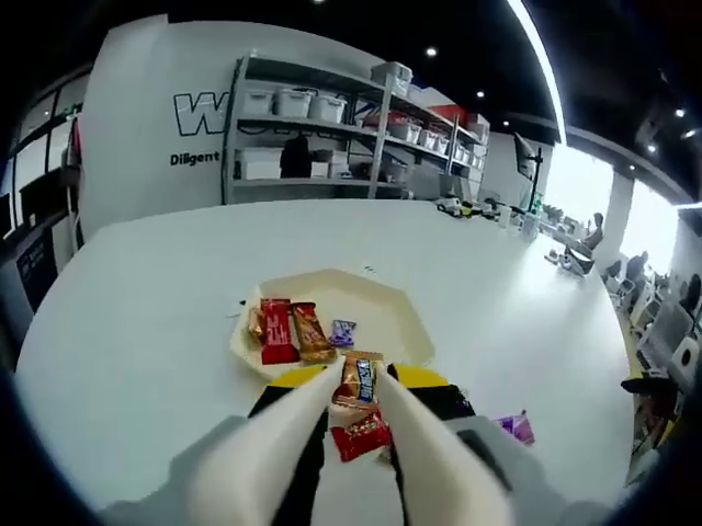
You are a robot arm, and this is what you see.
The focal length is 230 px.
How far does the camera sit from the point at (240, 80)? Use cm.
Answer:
Roughly 113.1 cm
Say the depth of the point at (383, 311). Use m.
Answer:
Roughly 0.286 m
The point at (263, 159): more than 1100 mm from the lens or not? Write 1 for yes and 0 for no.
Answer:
1
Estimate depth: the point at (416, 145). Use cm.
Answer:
Roughly 249.3 cm
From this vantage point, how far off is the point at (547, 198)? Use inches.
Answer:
Roughly 139.6 in
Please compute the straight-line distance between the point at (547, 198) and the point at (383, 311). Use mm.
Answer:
Roughly 5403 mm
